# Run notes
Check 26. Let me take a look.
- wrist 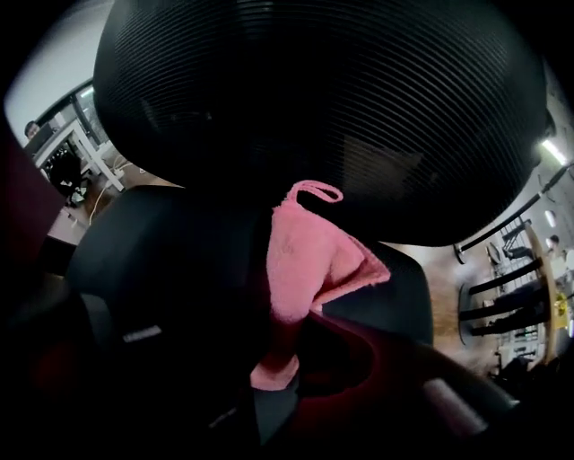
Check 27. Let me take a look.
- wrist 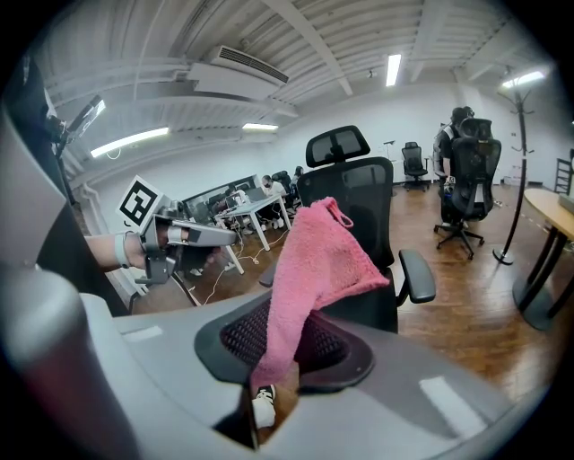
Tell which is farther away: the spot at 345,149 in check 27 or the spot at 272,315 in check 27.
the spot at 345,149 in check 27
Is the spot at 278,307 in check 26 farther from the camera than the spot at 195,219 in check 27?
no
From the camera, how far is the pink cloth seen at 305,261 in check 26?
roughly 9.1 cm
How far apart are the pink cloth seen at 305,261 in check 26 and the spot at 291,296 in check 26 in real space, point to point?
roughly 2.6 cm
